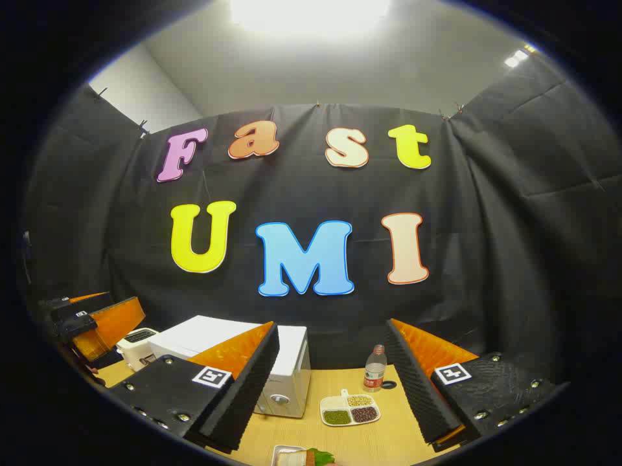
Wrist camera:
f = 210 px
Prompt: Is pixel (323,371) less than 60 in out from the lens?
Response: Yes

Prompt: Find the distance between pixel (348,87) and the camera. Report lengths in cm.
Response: 153.6 cm

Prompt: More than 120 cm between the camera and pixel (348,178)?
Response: No

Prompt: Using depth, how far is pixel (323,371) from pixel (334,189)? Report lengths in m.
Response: 0.770 m

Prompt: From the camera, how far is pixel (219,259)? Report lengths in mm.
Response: 696 mm

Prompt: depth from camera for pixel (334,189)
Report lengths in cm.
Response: 74.0 cm

